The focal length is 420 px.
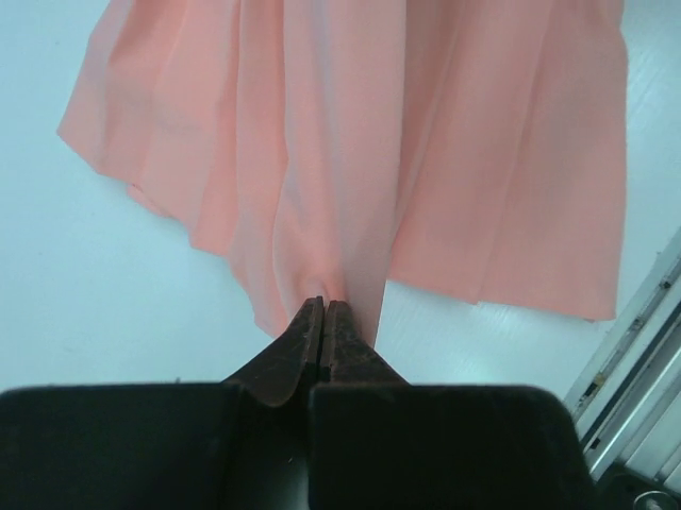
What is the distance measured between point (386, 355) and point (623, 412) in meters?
0.187

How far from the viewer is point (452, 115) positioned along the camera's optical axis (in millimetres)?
277

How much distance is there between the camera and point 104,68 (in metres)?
0.299

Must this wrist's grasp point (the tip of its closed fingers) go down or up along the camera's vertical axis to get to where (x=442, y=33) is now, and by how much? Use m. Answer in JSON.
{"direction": "up", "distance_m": 0.153}

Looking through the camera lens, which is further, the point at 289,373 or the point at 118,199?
the point at 118,199

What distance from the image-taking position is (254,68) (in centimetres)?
26.4

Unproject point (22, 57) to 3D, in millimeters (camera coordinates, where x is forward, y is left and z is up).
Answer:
(361, 283, 170)

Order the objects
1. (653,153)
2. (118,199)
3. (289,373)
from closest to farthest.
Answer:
1. (289,373)
2. (653,153)
3. (118,199)

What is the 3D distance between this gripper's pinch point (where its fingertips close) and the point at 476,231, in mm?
180

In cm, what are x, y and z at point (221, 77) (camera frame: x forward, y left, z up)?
(28.7, 8.6, 12.1)

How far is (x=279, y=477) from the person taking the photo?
0.190 ft

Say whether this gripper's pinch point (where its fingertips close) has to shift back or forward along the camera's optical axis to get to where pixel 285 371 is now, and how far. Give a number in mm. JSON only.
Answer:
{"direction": "back", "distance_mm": 67}

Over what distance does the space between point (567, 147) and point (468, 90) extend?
0.257 ft

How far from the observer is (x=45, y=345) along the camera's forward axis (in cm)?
40.7

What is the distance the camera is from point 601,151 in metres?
0.280

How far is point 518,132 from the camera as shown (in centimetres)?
27.9

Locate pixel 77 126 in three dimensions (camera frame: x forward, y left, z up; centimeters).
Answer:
(32.9, 21.6, 10.0)

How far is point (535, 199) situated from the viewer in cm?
29.2

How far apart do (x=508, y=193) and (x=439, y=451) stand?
28.6cm

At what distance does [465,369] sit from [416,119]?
0.197 metres

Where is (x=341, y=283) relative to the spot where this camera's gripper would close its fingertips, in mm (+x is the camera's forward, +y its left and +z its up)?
(3, -4, 5)

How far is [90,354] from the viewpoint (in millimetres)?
393

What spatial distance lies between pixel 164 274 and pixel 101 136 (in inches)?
4.76

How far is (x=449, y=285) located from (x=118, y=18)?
30.3 cm

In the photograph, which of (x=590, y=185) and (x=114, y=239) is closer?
(x=590, y=185)

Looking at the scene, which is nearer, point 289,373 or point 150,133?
point 289,373

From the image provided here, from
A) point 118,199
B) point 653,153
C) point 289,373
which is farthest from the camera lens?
point 118,199
